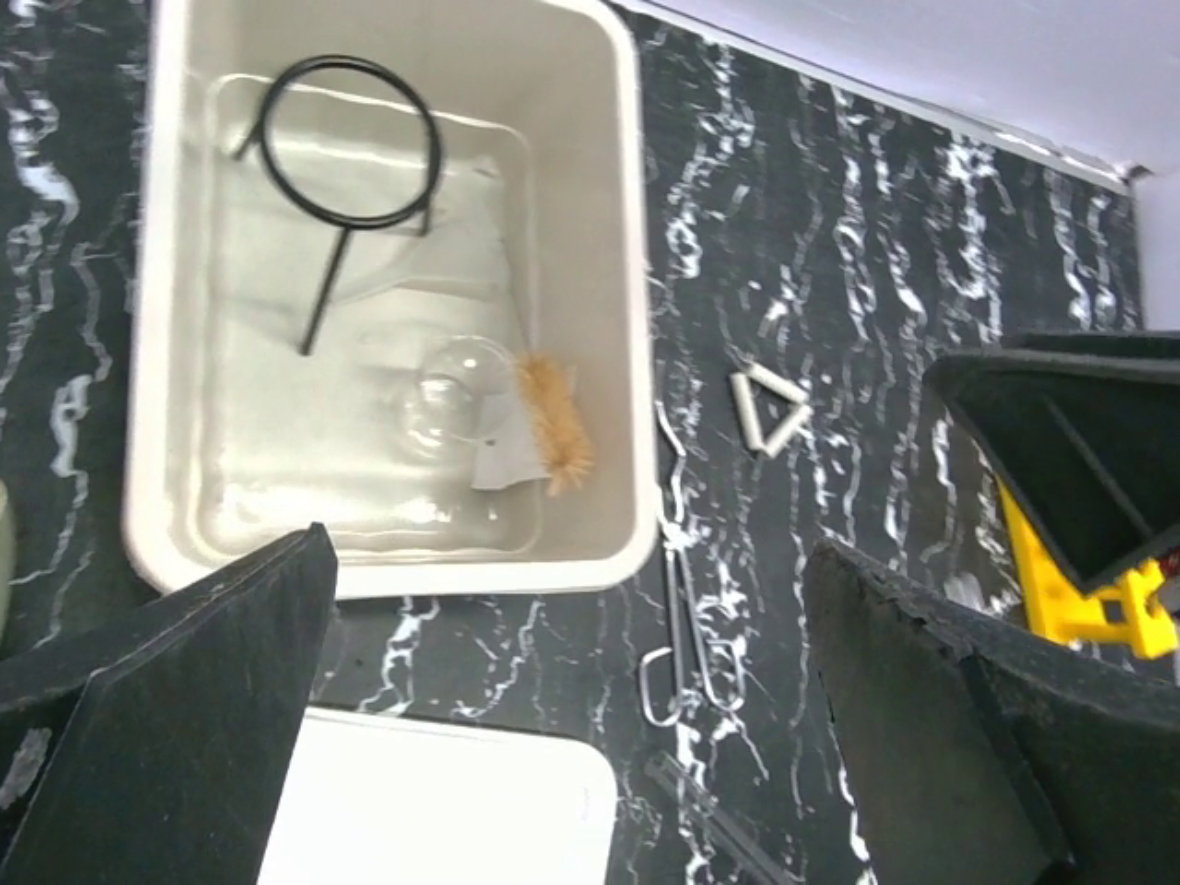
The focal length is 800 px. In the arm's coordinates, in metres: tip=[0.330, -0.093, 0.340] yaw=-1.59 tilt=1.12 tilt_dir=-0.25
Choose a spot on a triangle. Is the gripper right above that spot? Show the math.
Triangle: at (749, 412)
Spot straight below the gripper: (374, 574)
Offset right in the image ≈ 0.283 m
Offset up in the image ≈ 0.122 m
Image right, in the arm's axes = (cos(yaw), sin(yaw)) = (cos(-1.59), sin(-1.59)) = (-0.019, -1.000)
Image up, in the arm's axes = (-sin(yaw), cos(yaw)) = (1.000, -0.019)
Move = offset right · image right + offset up · image up = 0.283 · (-0.019, -1.000) + 0.122 · (1.000, -0.019) = (0.117, -0.285) m
New position = tip + move = (0.330, -0.093) + (0.117, -0.285) = (0.447, -0.378) m
Length of the move = √(0.117² + (-0.285)²) = 0.308 m
Lined up (within 0.02 m)? 0.308 ≥ 0.02, so no
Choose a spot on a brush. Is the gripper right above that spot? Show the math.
Brush: at (555, 421)
Spot straight below the gripper: (374, 574)
Offset right in the image ≈ 0.091 m
Offset up in the image ≈ 0.077 m
Image right, in the arm's axes = (cos(yaw), sin(yaw)) = (cos(-1.59), sin(-1.59)) = (-0.019, -1.000)
Image up, in the arm's axes = (-sin(yaw), cos(yaw)) = (1.000, -0.019)
Move = offset right · image right + offset up · image up = 0.091 · (-0.019, -1.000) + 0.077 · (1.000, -0.019) = (0.075, -0.092) m
New position = tip + move = (0.330, -0.093) + (0.075, -0.092) = (0.405, -0.185) m
Length of the move = √(0.075² + (-0.092)²) = 0.119 m
Lined up (within 0.02 m)? 0.119 ≥ 0.02, so no
